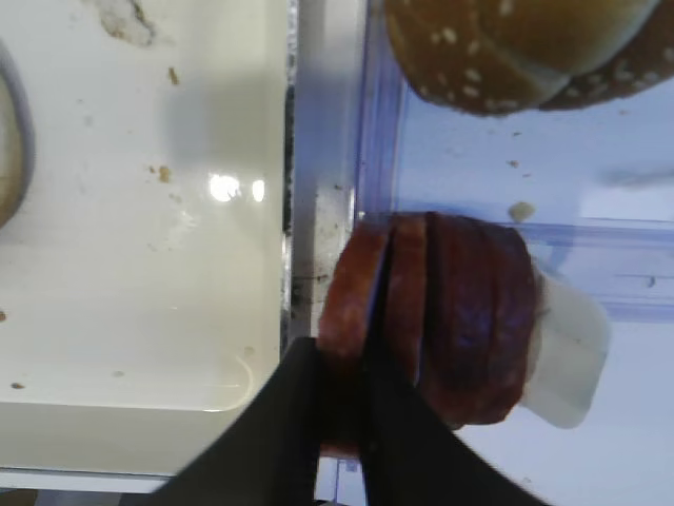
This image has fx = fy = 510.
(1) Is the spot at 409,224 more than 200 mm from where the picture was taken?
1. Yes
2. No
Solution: 2
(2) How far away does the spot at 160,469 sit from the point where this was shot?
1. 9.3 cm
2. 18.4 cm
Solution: 2
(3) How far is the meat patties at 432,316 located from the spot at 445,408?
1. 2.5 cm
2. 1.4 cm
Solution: 1
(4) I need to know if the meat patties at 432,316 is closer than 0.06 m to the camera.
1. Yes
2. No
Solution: 2
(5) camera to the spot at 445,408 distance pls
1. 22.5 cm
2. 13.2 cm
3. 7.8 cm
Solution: 2
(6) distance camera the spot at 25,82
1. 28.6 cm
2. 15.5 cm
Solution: 2
